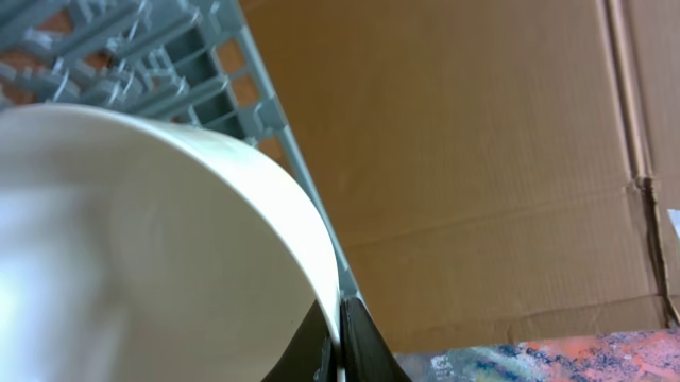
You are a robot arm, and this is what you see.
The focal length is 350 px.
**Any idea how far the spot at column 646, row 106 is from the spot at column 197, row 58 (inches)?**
19.4 inches

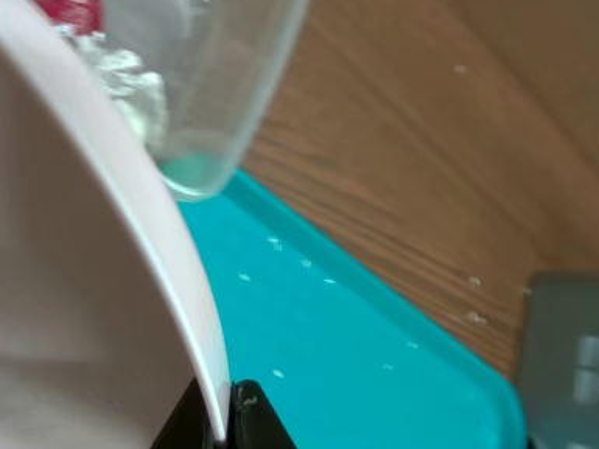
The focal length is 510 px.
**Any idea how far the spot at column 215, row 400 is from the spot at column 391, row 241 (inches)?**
14.6 inches

